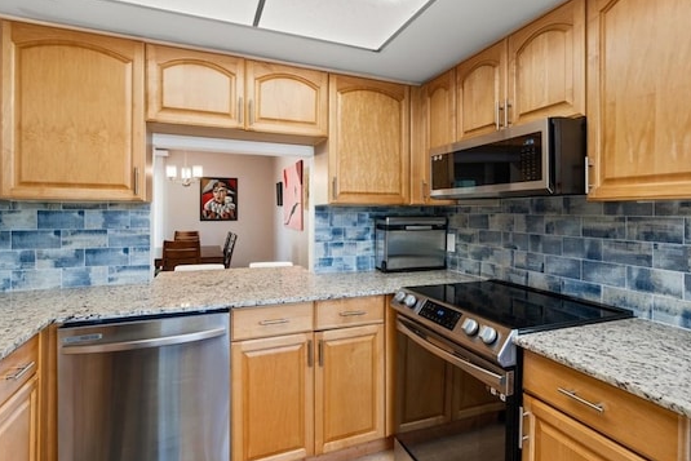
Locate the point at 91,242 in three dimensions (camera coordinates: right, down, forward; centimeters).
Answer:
(-130, 6, 210)

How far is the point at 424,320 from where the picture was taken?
1.70 metres

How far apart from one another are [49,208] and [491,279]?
2.35m

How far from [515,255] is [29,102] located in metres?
2.41

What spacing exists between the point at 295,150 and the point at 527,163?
150 cm

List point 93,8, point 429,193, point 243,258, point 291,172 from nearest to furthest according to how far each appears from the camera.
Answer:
point 93,8 → point 429,193 → point 291,172 → point 243,258

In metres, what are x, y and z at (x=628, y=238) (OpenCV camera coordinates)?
(1.14, 0.03, 1.52)

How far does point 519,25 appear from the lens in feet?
5.41

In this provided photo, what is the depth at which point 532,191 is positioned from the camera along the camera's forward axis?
1453 millimetres

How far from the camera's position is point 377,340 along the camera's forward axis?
2.02 metres

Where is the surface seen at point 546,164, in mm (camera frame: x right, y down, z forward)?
(735, -240, 1382)

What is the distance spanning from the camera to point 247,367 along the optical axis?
1.80 m

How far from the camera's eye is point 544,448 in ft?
3.94

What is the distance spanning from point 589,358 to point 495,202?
4.18 ft

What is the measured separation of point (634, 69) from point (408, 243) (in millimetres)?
1515

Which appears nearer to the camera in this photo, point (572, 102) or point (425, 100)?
point (572, 102)

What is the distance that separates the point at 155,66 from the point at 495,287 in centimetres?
202

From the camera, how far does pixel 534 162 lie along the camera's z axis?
143 centimetres

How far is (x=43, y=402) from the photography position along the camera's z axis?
154cm

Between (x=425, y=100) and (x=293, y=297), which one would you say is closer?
(x=293, y=297)

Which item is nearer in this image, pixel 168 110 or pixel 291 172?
pixel 168 110

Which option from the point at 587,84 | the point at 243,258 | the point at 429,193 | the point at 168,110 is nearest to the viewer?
the point at 587,84

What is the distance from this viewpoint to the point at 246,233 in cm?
649
